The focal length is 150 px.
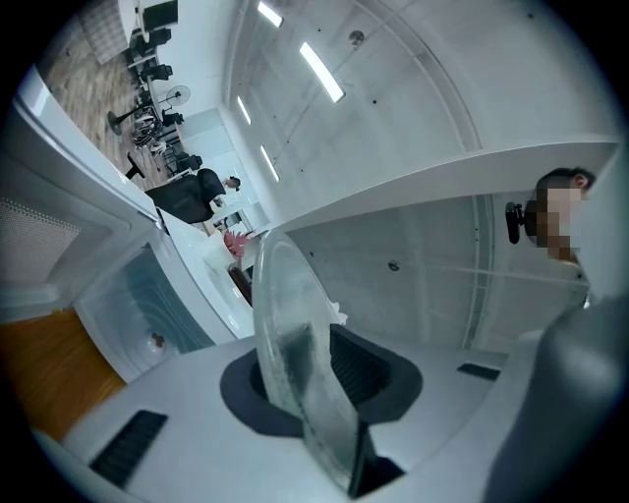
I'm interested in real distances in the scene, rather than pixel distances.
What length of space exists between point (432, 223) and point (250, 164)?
500.5 cm

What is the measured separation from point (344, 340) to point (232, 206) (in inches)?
187.54

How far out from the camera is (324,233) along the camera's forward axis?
333.3 centimetres

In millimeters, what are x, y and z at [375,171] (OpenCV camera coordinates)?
(936, -1236, 2019)

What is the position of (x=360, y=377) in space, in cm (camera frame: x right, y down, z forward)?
(2.6, 7.2, 6.8)

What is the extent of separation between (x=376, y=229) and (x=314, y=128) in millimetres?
2219

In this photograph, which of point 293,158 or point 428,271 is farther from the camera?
point 293,158

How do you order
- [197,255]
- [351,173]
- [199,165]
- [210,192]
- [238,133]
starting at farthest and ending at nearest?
[238,133], [199,165], [351,173], [210,192], [197,255]

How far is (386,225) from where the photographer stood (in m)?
2.096

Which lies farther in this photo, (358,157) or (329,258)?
(329,258)

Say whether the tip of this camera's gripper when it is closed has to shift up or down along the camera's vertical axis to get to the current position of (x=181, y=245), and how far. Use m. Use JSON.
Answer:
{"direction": "up", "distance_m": 0.063}

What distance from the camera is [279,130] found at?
2955 mm

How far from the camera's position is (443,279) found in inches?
67.18

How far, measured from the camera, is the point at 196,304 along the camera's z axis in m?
0.151

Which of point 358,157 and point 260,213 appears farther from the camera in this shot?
point 260,213

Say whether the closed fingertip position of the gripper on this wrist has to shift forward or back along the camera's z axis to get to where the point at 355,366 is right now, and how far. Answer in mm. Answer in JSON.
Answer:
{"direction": "back", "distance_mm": 38}

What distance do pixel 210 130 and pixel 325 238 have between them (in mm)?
4641

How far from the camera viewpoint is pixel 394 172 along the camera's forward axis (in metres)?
1.821

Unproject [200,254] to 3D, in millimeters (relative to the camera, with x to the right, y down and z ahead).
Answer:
(-192, 5, 215)

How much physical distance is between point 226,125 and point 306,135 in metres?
2.958

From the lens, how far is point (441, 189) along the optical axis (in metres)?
0.699

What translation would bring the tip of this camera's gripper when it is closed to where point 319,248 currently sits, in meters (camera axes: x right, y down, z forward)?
(0.124, -0.154, 3.669)

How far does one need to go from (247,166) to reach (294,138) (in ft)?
6.891

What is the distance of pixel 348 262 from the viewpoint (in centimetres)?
320.3

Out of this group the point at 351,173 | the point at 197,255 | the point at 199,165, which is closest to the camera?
the point at 197,255

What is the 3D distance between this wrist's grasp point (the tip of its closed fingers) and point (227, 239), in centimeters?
22.2

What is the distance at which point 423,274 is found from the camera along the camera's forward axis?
1.951 metres
